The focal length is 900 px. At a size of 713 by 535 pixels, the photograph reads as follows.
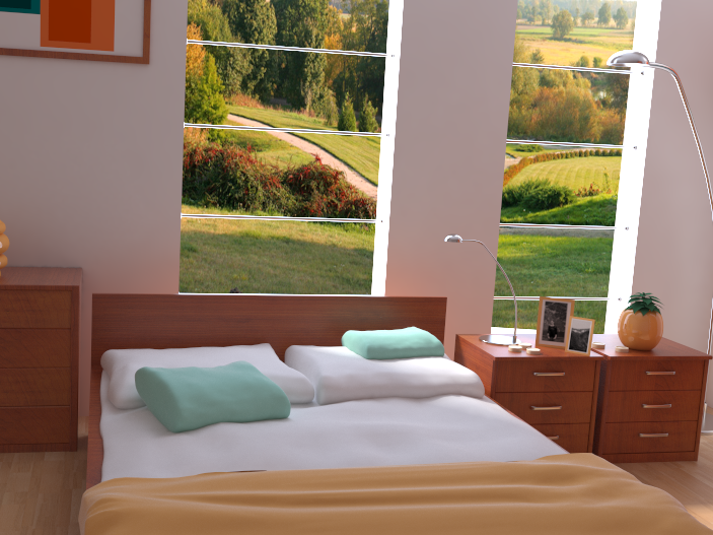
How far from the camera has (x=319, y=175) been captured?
5898 mm

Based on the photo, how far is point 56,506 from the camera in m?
2.78

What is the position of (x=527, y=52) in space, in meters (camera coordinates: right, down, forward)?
(1.11, -1.39, 5.91)

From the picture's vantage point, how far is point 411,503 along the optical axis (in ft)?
7.17

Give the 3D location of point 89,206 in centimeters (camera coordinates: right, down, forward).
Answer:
(-106, -24, 353)

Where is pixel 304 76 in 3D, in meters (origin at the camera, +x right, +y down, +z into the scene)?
(-0.33, -1.23, 5.78)

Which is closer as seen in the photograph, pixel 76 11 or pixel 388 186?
pixel 76 11

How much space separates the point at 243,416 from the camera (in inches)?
107

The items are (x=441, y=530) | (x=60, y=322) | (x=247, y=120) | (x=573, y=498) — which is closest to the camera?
(x=441, y=530)

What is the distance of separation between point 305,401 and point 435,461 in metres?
0.66

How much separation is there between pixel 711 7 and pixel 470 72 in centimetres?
118

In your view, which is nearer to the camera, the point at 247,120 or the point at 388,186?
the point at 388,186

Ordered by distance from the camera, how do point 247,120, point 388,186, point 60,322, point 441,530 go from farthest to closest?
1. point 247,120
2. point 388,186
3. point 60,322
4. point 441,530

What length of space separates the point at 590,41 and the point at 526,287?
1649mm

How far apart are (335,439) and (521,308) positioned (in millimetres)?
3713

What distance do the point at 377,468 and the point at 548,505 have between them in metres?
0.43

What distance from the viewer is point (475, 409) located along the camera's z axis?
3.02 m

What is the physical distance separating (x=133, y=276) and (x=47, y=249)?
357mm

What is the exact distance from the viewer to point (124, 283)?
3.61m

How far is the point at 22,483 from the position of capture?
115 inches

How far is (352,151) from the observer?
5.91 metres

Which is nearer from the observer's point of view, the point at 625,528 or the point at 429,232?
the point at 625,528

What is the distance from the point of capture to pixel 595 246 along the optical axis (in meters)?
6.08
